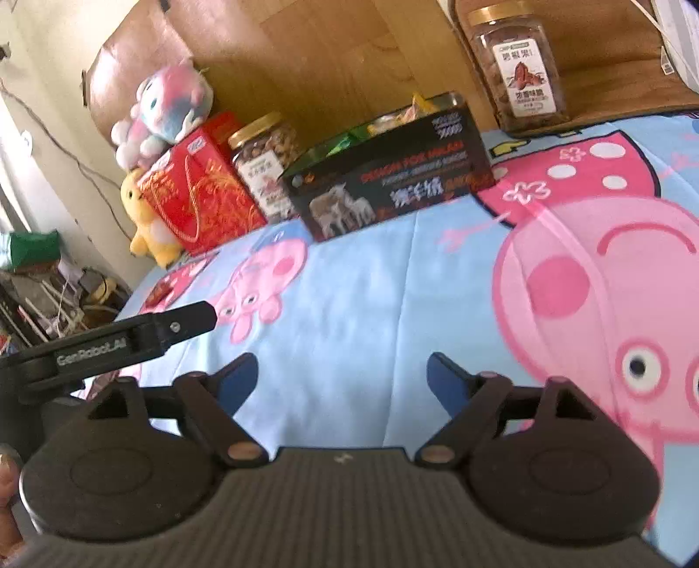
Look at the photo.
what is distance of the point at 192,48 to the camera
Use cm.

About 43.8 cm

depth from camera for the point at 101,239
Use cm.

About 69.6 cm

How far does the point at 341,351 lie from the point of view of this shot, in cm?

About 21.4 cm

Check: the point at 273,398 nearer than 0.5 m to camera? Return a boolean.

True

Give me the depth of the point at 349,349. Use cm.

About 21.2 cm

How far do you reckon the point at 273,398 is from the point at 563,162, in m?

About 0.324 m

